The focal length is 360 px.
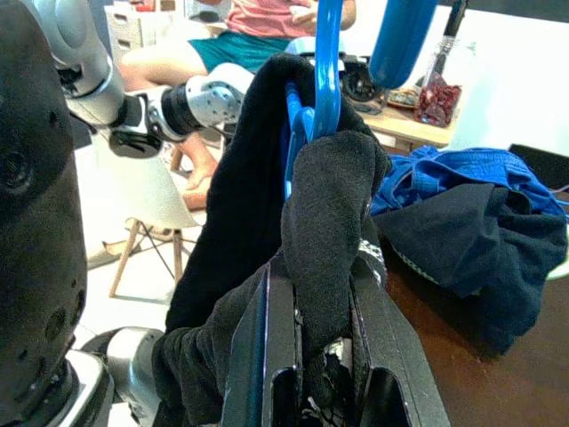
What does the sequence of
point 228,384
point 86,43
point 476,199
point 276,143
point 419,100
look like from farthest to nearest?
point 419,100
point 476,199
point 86,43
point 276,143
point 228,384

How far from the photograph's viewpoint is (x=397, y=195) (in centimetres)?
53.0

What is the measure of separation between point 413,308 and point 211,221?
0.366 m

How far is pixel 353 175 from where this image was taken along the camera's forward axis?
0.082 metres

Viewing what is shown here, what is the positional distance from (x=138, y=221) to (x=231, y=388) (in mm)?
1358

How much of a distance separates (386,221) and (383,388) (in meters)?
0.467

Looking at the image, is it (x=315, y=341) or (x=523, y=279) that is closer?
(x=315, y=341)

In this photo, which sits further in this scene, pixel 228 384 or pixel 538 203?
pixel 538 203

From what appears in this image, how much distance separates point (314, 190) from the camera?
8.1cm

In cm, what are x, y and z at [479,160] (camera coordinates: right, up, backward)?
(27.7, 6.7, -50.3)

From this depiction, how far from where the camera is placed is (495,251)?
39.7 centimetres

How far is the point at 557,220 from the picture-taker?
1.384 feet

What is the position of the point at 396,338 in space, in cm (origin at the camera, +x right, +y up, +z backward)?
(2.2, -2.5, -6.8)

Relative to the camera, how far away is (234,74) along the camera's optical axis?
1.327 ft

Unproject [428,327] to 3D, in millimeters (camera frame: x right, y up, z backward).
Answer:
(181, -151, -446)

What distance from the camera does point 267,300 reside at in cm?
7.3

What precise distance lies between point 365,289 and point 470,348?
1.424ft

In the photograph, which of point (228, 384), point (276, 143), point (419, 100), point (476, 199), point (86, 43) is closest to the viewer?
point (228, 384)

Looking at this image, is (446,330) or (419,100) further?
(419,100)

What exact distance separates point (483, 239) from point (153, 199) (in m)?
0.872

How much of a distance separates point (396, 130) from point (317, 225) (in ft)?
3.394

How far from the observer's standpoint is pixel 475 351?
16.71 inches

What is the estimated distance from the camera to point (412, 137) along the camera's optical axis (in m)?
1.003
